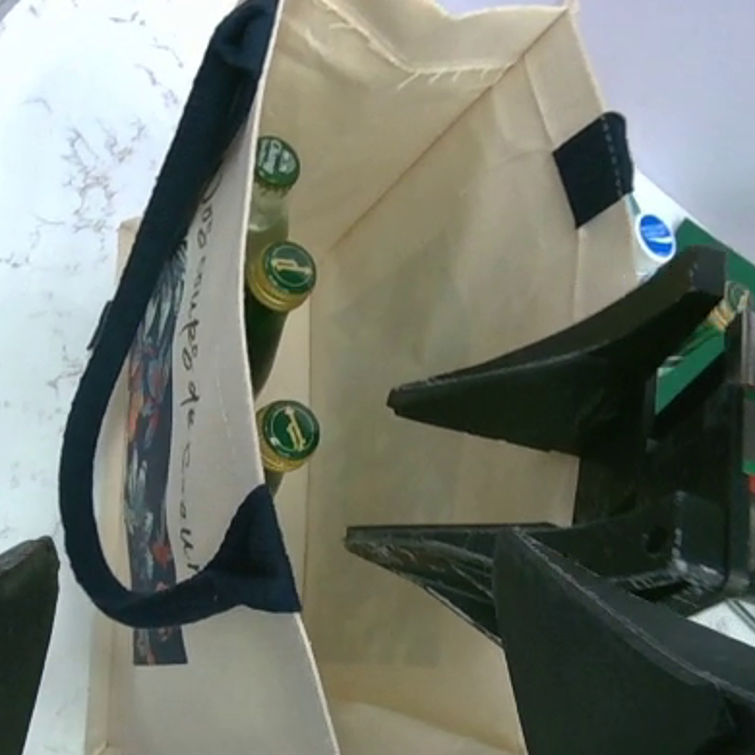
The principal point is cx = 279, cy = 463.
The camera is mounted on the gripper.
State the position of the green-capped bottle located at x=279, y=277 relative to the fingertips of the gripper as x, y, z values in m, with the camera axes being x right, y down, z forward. [0.001, -0.096, 0.169]
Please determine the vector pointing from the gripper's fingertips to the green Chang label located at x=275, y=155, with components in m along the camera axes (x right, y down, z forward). [0.000, -0.163, 0.207]
